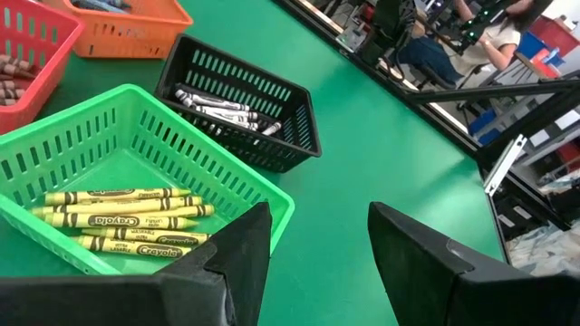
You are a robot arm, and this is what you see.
I need to center on the red basket near (x=41, y=31). Shift left or right?
Answer: Left for the red basket near (x=41, y=31).
For the fingers to point straight at the black basket near (x=202, y=68), how much horizontal and vertical travel is needed?
Answer: The offset is 0.108 metres to the left and 0.046 metres up.
What's the lateral misalignment of the green basket near (x=115, y=144) relative to the jaws?
Answer: Roughly 0.150 metres to the left.
